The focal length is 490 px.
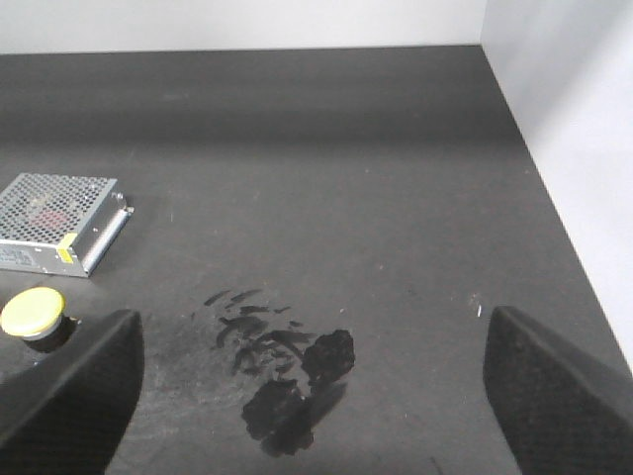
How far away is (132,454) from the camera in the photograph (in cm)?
33.1

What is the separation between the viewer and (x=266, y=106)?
67.5 cm

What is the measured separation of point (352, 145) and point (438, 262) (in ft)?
0.682

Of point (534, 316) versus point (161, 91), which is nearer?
point (534, 316)

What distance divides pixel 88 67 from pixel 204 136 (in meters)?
0.317

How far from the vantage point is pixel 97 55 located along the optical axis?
2.734ft

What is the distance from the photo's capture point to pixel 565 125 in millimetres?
473

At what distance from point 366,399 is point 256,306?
0.401 ft

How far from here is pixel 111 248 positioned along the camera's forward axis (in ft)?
1.565

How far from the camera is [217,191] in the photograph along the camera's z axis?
53.7cm

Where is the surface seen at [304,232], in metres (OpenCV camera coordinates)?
(-0.012, 0.011, 0.483)

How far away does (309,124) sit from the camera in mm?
634

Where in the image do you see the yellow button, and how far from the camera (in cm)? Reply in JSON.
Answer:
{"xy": [32, 312], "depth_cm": 33.2}

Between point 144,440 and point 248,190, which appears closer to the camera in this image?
point 144,440

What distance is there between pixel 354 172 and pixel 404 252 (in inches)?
5.27

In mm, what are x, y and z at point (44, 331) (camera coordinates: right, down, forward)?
(-182, 73, 330)

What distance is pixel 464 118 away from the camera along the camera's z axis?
625 millimetres

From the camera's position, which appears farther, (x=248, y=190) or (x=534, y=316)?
(x=248, y=190)
